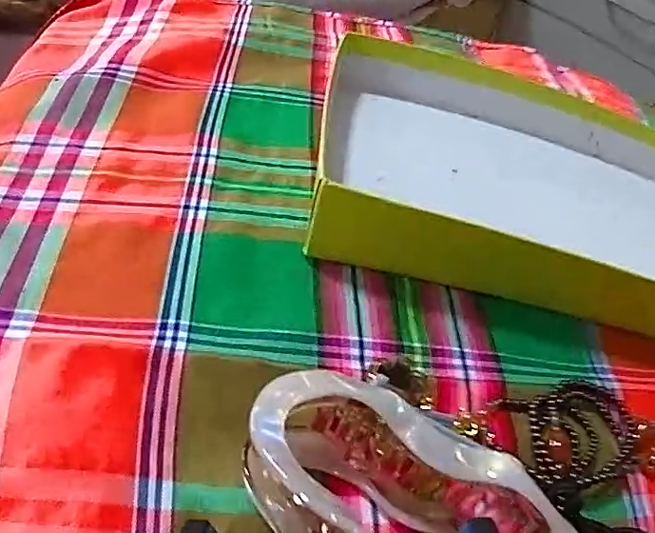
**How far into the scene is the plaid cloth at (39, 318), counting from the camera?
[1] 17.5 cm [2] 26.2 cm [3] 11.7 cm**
[1]

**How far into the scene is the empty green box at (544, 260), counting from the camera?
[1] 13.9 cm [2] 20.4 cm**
[2]

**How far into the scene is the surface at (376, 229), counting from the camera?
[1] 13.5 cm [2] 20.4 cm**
[2]

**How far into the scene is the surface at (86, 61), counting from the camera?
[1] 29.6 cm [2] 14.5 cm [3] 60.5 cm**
[1]

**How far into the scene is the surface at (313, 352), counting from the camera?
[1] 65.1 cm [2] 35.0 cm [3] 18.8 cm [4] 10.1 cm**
[3]

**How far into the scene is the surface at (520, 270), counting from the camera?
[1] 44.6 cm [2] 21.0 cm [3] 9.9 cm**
[2]

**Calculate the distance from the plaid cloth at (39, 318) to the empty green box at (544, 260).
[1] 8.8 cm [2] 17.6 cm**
[2]

